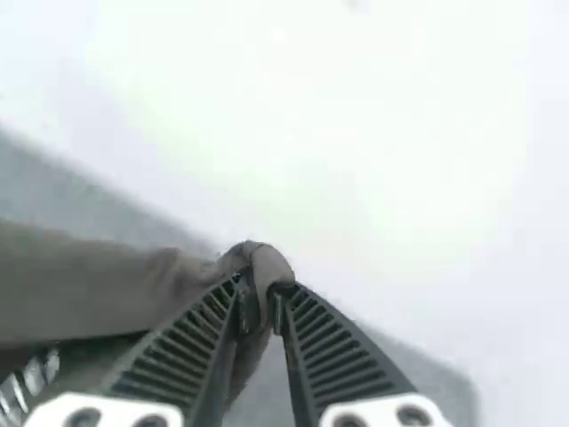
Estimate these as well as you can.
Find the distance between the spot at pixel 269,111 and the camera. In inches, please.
Somewhere near 18.4in.

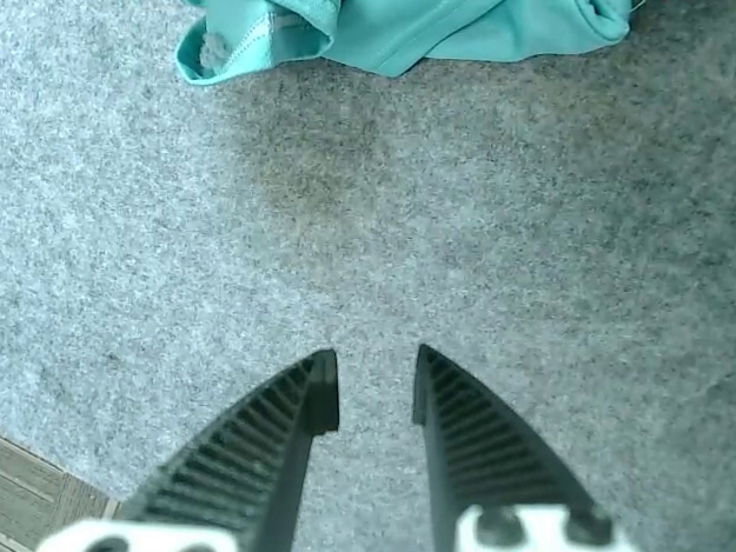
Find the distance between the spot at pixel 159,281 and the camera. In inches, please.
Somewhere near 11.3in.

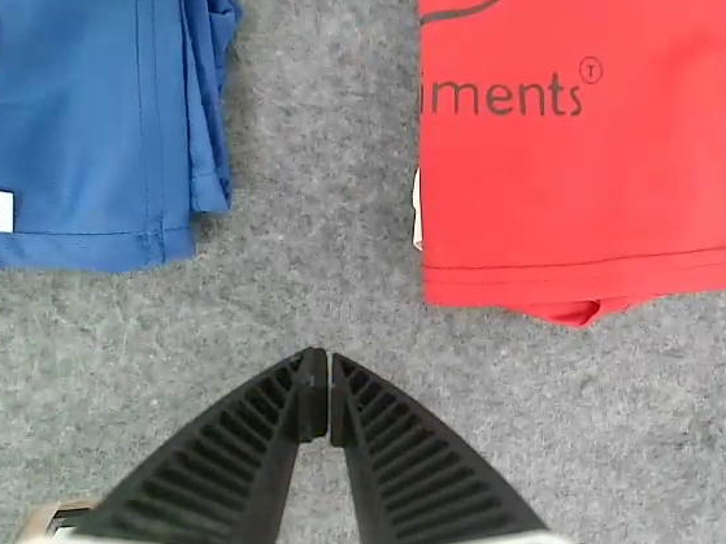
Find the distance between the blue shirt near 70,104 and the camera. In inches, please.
Somewhere near 8.7in.

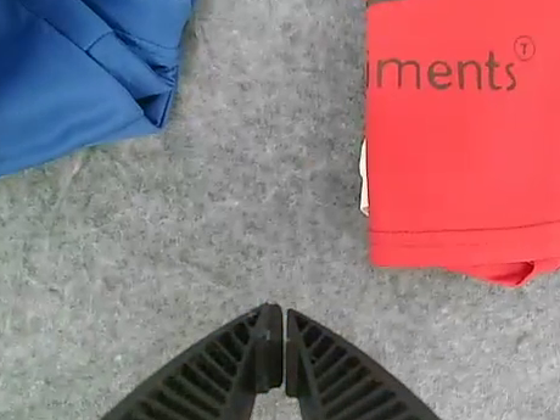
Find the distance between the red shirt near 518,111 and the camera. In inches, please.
Somewhere near 9.4in.

